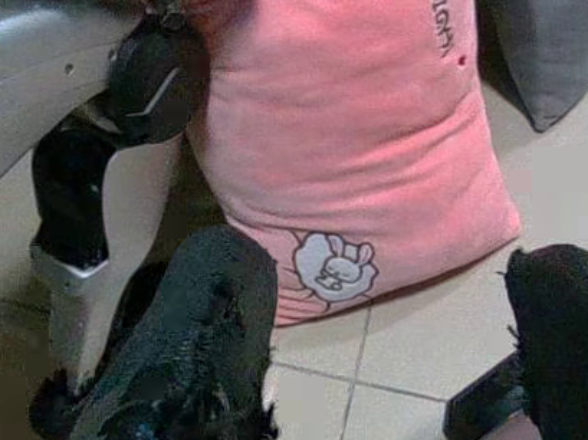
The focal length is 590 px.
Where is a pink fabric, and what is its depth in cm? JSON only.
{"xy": [342, 143], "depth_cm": 44.9}
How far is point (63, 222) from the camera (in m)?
0.437
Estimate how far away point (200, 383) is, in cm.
6.4
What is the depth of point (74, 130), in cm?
40.2
